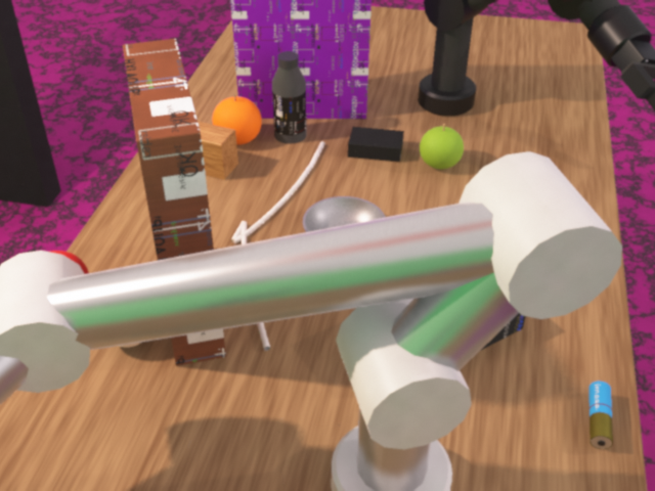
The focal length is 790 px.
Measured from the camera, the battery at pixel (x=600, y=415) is 79 centimeters away.
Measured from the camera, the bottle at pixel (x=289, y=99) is 115 centimeters away.
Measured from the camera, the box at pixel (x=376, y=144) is 115 centimeters away.
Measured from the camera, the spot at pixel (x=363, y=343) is 62 centimeters away.
